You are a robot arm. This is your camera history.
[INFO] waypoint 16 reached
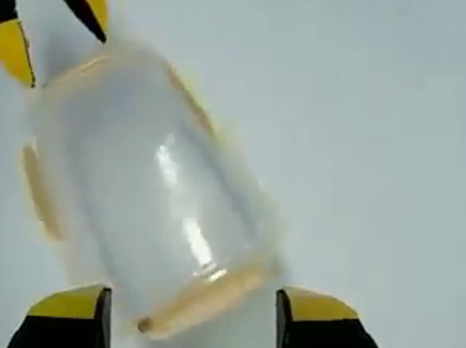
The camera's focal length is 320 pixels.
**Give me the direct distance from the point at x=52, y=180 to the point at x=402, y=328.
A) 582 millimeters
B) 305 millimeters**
B)

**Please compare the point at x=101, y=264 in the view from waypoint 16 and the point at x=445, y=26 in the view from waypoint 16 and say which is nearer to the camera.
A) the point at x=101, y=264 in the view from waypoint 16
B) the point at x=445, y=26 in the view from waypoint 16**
A)

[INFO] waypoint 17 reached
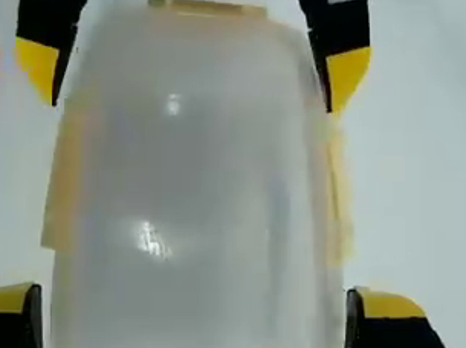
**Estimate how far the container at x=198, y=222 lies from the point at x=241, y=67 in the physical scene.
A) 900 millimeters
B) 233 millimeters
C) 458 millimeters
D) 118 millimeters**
D)

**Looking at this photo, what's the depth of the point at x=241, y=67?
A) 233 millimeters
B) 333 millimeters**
A)

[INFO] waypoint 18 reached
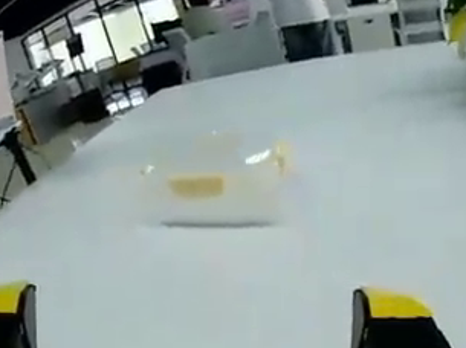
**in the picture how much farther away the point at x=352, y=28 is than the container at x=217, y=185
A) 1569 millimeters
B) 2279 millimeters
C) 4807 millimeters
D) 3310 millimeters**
B)

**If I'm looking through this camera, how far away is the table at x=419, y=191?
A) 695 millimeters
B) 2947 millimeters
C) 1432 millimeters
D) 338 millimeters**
D)

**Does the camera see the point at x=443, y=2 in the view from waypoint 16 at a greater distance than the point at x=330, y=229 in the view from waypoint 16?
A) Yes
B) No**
A)

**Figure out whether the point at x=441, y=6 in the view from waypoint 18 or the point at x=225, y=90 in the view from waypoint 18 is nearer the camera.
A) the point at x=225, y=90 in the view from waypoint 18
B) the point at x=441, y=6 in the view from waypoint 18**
A)

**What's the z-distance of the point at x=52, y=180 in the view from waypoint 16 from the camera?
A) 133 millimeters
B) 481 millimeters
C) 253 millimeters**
C)

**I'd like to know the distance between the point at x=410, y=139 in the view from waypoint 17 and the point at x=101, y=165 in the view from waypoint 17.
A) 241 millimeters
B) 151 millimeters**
A)

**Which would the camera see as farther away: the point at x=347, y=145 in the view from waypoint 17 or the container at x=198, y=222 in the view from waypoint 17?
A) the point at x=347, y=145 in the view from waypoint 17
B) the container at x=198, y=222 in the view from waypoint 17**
A)

